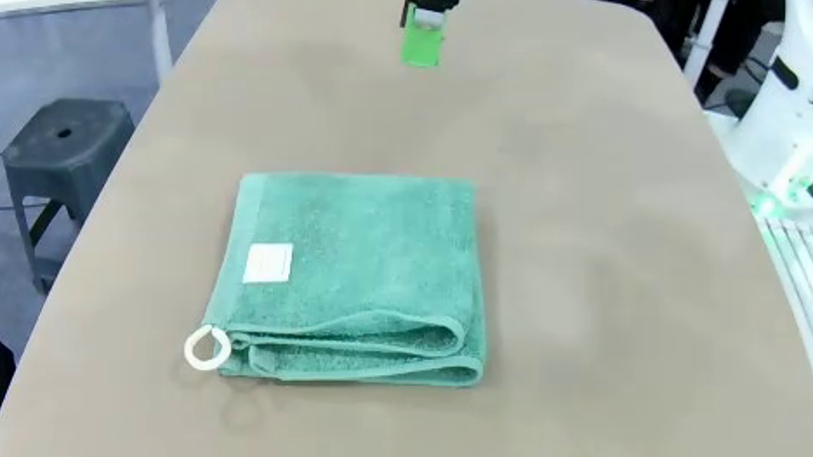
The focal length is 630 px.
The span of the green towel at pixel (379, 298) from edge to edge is 18.0 cm.
